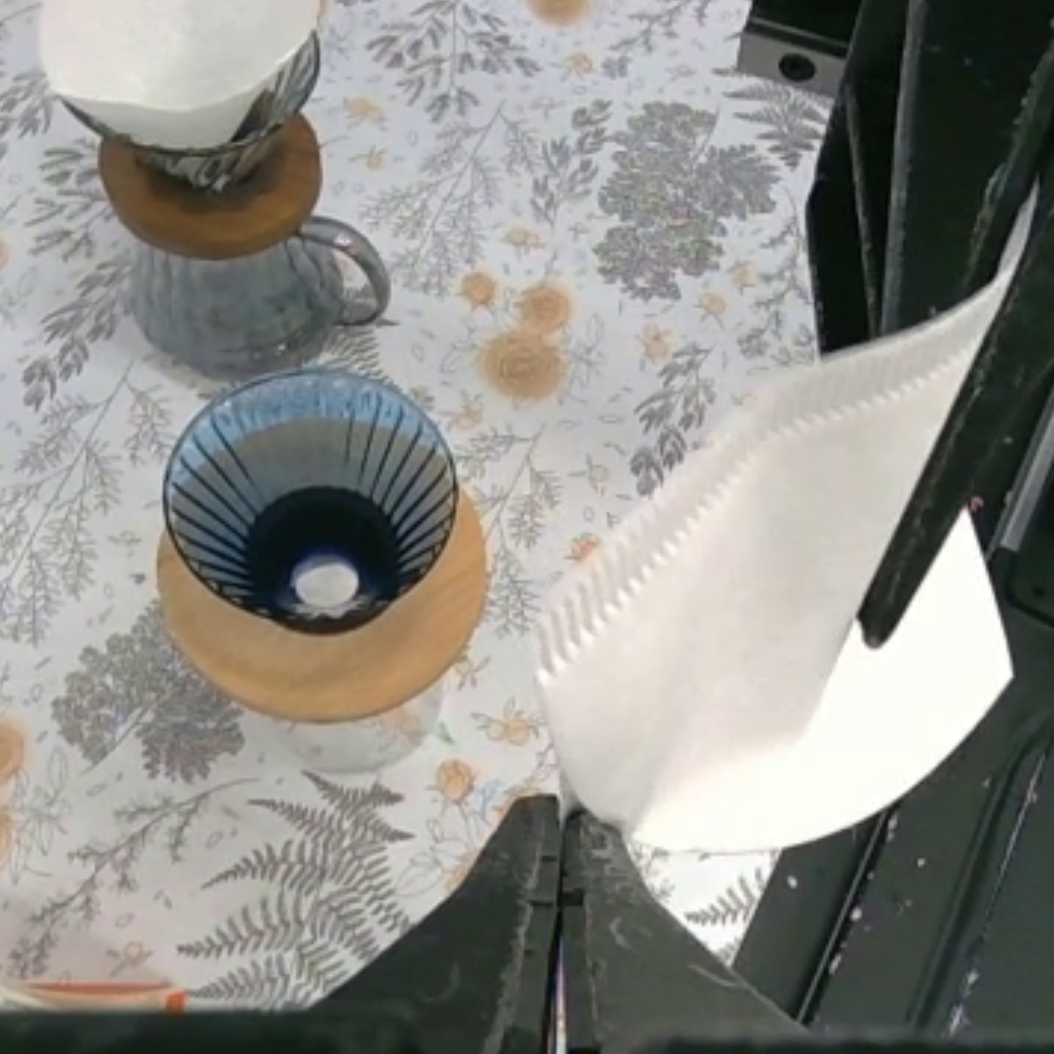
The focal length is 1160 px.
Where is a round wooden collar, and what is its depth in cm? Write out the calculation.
Pixel: (196, 223)
Edges: (112, 206), (321, 180)
Size in the image = sqrt((321 - 112)^2 + (206 - 180)^2) = 211 px
Real size: about 9.5 cm
Depth = focal length * real size / size in the image = 1160 * 9.5 / 211 = 52.2 cm
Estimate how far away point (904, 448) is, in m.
0.146
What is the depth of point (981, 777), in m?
0.581
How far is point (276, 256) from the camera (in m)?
0.553
